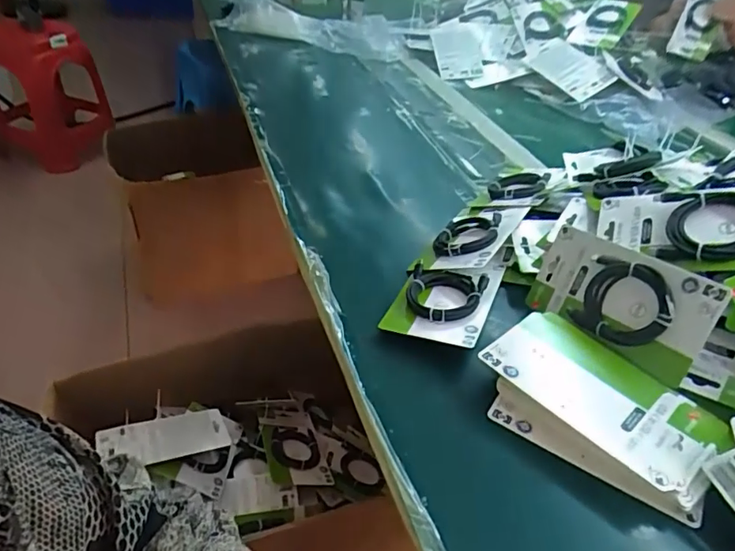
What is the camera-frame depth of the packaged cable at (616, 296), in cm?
53.5
